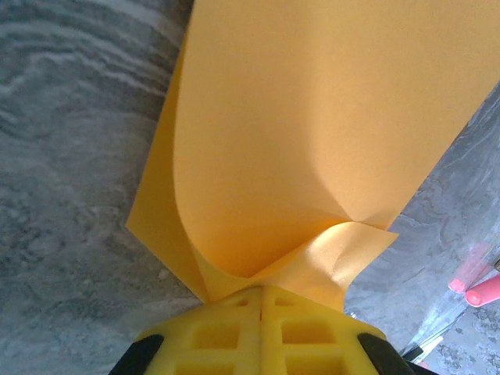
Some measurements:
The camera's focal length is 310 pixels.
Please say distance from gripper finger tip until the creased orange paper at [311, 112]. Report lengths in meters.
0.060
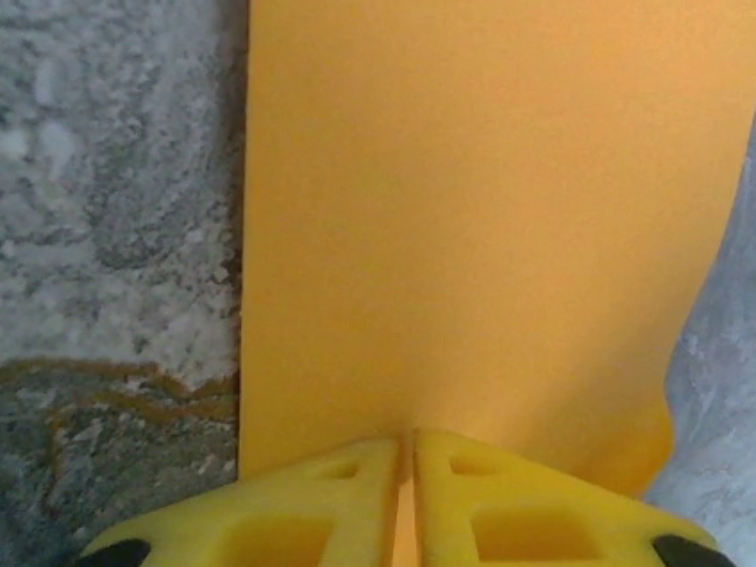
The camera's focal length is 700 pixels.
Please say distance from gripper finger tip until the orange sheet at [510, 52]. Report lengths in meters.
0.055
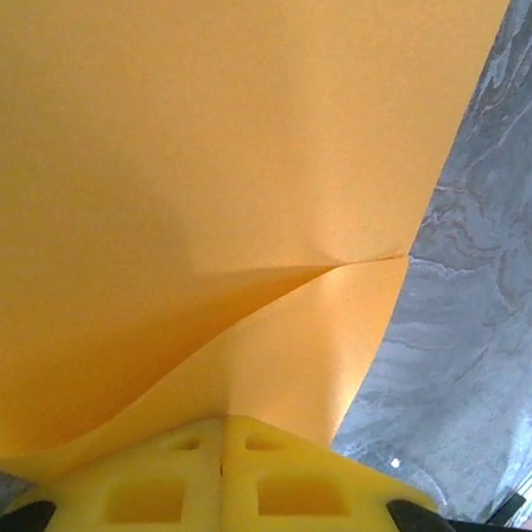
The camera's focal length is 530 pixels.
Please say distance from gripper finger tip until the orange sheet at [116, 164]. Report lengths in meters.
0.057
